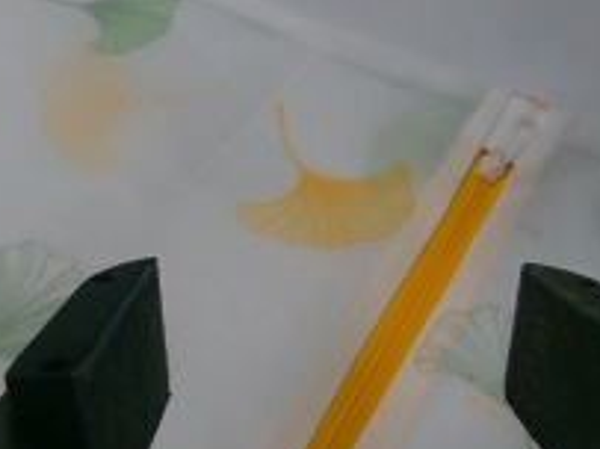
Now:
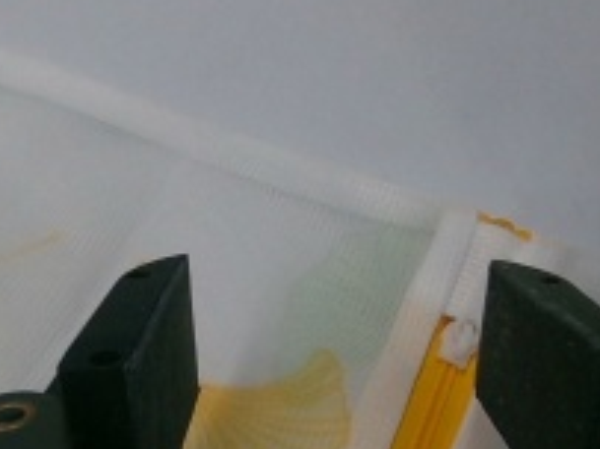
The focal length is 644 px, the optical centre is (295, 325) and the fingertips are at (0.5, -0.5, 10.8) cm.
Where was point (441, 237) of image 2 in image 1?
[483, 106]
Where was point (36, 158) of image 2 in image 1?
[210, 40]
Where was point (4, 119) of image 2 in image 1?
[189, 16]
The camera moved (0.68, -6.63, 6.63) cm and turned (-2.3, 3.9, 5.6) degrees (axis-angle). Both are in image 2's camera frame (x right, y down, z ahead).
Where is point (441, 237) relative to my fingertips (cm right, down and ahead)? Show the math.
Same point in image 1: (483, 106)
Lens distortion: small
Corrected for the turn = (483, 106) rotated by (2.3, -3.9, -5.6) degrees = (415, 65)
Disparity in y = 65 - 237 = -172 px
Pixels from centre = 65 - 325 = -260 px
Depth = (focal length * move down - pixels from centre * move ahead) / disparity = (644 * (-6.63) - (-260) * 6.63) / (-172) = (-4269.72 - (-1723.8)) / (-172) = -2545.92 / (-172) = 14.8 cm
Right of the camera = (x - centre x) * depth / focal length = (441 - 295) * 14.8 / 644 = 3.4 cm
Down from the camera = (y - centre y) * depth / focal length = (237 - 325) * 14.8 / 644 = -2.0 cm
Offset = (right, down, depth) - fingertips = (3.4, -2.0, 14.8) - (0.5, -0.5, 10.8) = (2.9, -1.5, 4.0) cm
Would closing now pinch that exact spot? no
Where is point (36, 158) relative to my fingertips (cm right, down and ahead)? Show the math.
Same point in image 1: (210, 40)
Lens distortion: small
Corrected for the turn = (210, 40) rotated by (2.3, -3.9, -5.6) degrees = (133, 17)
Disparity in y = 17 - 158 = -141 px
Pixels from centre = 17 - 325 = -308 px
Depth = (focal length * move down - pixels from centre * move ahead) / disparity = (644 * (-6.63) - (-308) * 6.63) / (-141) = (-4269.72 - (-2042.04)) / (-141) = -2227.68 / (-141) = 15.8 cm
Right of the camera = (x - centre x) * depth / focal length = (36 - 295) * 15.8 / 644 = -6.4 cm
Down from the camera = (y - centre y) * depth / focal length = (158 - 325) * 15.8 / 644 = -4.1 cm
Offset = (right, down, depth) - fingertips = (-6.4, -4.1, 15.8) - (0.5, -0.5, 10.8) = (-6.9, -3.6, 5.0) cm
Would closing now pinch that exact spot? no
